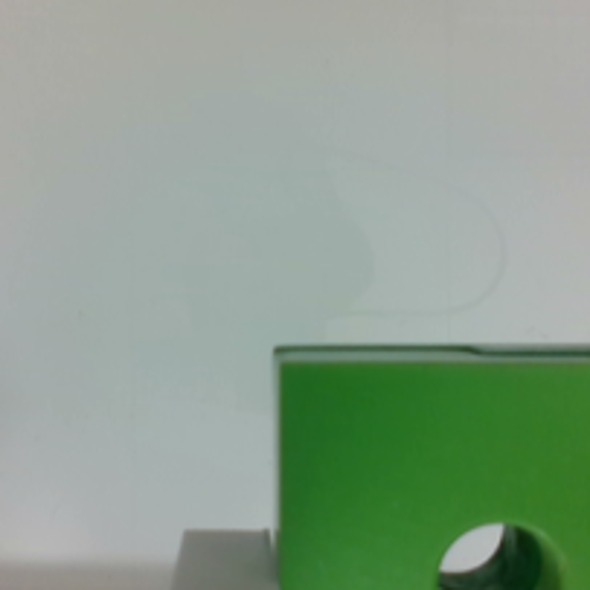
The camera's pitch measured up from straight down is 4°.
